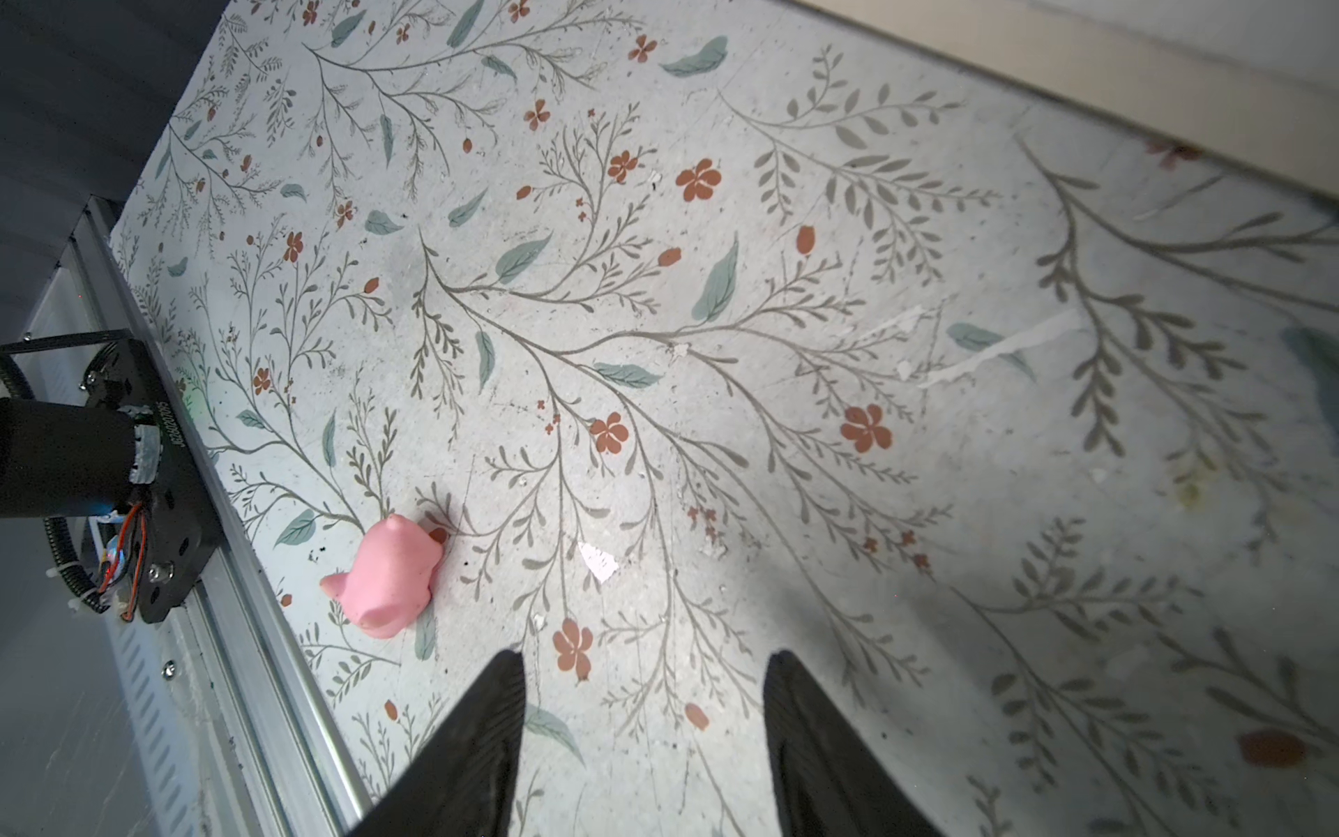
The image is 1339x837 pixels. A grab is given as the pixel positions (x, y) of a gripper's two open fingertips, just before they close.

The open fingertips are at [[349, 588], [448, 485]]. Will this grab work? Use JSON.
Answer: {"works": true}

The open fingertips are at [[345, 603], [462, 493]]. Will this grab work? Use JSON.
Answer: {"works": true}

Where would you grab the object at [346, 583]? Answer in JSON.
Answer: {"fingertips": [[405, 490], [411, 664]]}

